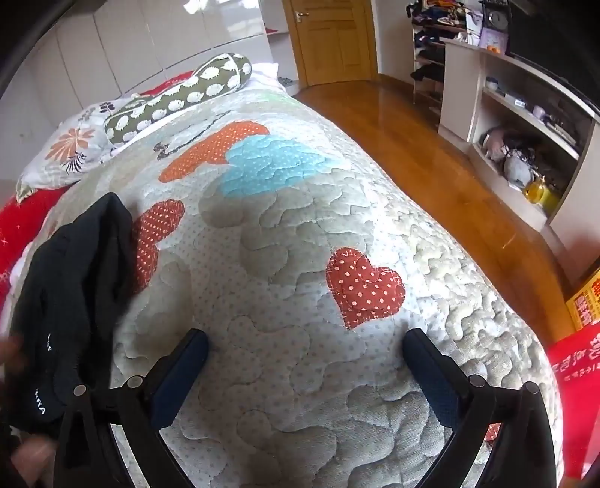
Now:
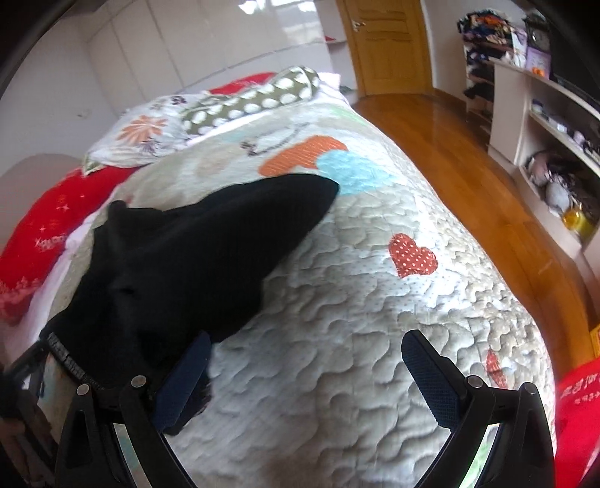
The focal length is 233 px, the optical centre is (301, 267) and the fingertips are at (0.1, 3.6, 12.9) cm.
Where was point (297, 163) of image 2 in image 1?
[203, 160]
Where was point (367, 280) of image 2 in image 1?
[292, 336]
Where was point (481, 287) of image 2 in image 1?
[468, 309]
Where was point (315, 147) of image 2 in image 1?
[229, 136]
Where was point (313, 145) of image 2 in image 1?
[227, 134]
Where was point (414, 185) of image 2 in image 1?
[362, 169]
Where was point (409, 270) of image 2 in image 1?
[363, 312]
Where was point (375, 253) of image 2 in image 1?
[306, 288]
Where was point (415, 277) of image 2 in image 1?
[373, 323]
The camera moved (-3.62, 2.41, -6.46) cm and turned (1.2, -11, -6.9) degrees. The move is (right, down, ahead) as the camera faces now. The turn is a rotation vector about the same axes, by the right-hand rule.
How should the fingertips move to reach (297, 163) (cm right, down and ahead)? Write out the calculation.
Match in image 1: (203, 160)
Lens distortion: too large to triangulate
Estimated depth ≈ 26.6 cm
Right of the camera ≈ -0.5 cm
Down from the camera ≈ -12.7 cm
From the fingertips = (right, down, depth) - fingertips = (-0.5, -12.7, 26.6) - (0.1, 3.6, 12.9) = (-0.6, -16.3, 13.7) cm
Between the fingers? no
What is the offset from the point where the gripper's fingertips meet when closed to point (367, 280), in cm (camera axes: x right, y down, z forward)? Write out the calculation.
Match in image 1: (292, 336)
Lens distortion: small
With the camera's turn undone = (292, 336) rotated by (-1.2, 11, 6.9) degrees = (328, 343)
Shift in y = 343 - 280 = 63 px
Pixels from centre = 343 - 267 = 76 px
Depth = (focal length · move down - pixels from centre · move ahead) / shift = (233 · 2.41 - 76 · (-6.46)) / 63 = (561.53 - (-490.96)) / 63 = 1052.49 / 63 = 16.7 cm
Right of the camera ≈ 4.9 cm
Down from the camera ≈ 1.0 cm
From the fingertips = (right, down, depth) - fingertips = (4.9, 1.0, 16.7) - (0.1, 3.6, 12.9) = (4.8, -2.6, 3.8) cm
Between the fingers? no
